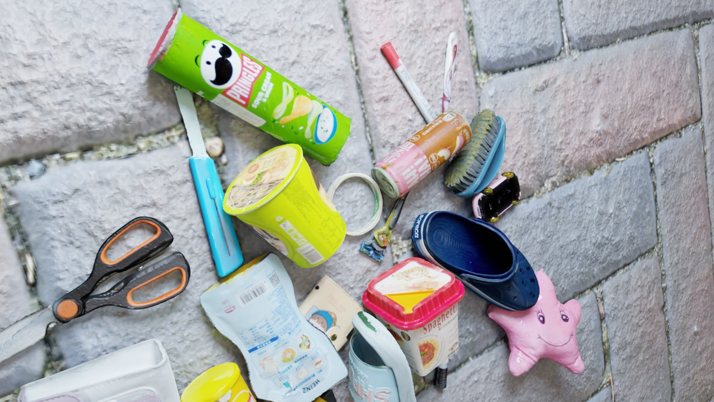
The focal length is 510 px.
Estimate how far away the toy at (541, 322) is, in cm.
86.4
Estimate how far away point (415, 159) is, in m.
0.688
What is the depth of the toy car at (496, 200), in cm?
82.4
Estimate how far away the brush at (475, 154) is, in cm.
78.6
